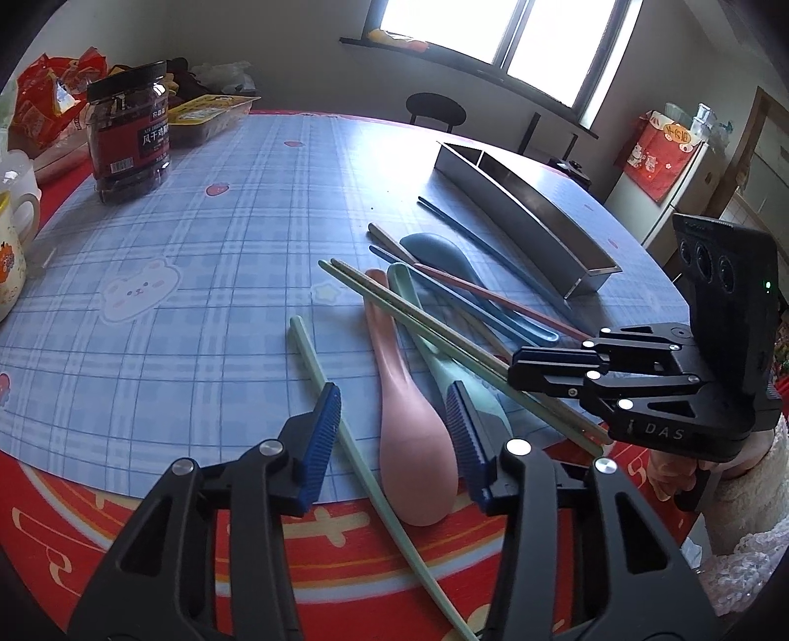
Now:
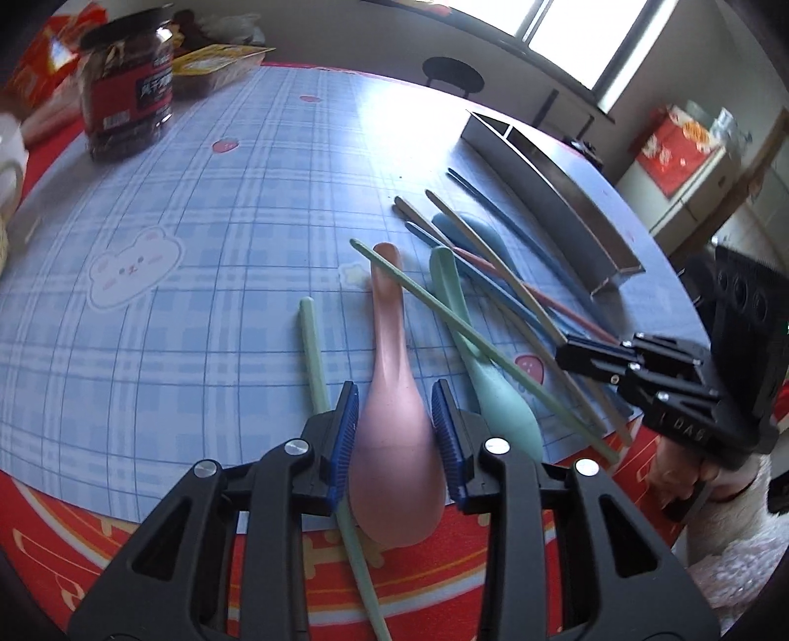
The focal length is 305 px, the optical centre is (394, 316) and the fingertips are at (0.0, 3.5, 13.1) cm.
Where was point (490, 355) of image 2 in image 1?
[452, 355]
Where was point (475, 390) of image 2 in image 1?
[438, 386]
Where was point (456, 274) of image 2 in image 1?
[412, 286]
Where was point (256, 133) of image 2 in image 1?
[244, 178]
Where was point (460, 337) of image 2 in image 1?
[420, 339]
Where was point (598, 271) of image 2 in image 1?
[571, 276]
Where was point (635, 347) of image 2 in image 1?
[598, 346]
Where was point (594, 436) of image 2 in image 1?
[569, 429]
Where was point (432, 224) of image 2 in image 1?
[400, 246]
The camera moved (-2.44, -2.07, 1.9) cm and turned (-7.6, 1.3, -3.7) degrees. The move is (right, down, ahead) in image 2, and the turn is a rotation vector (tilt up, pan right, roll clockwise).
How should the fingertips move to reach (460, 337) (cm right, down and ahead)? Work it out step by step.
Match in image 1: (420, 339)
Lens distortion: small
Without the rotation = (420, 339) rotated by (7.6, -1.3, 3.7) degrees = (413, 300)
Parallax in x = 413 - 460 = -47 px
Pixels from centre = 413 - 394 = 19 px
Depth = (focal length · move right - pixels from centre · move ahead) / parallax = (305 · (-2.44) - 19 · 1.9) / (-47) = (-744.2 - 36.1) / (-47) = -780.3 / (-47) = 16.6 cm
Right of the camera = (x - centre x) · depth / focal length = (460 - 394) · 16.6 / 305 = 3.6 cm
Down from the camera = (y - centre y) · depth / focal length = (337 - 316) · 16.6 / 305 = 1.1 cm
From the fingertips = (right, down, depth) - fingertips = (3.6, 1.1, 16.6) - (0.0, 3.5, 13.1) = (3.6, -2.4, 3.5) cm
Would the fingertips close on that exact spot? no
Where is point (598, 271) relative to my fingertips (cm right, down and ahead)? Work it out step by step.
Match in image 1: (571, 276)
Lens distortion: too large to triangulate
Depth ≈ 23.1 cm
Right of the camera ≈ 18.7 cm
Down from the camera ≈ -4.1 cm
From the fingertips = (right, down, depth) - fingertips = (18.7, -4.1, 23.1) - (0.0, 3.5, 13.1) = (18.7, -7.6, 10.0) cm
Would the fingertips close on that exact spot? no
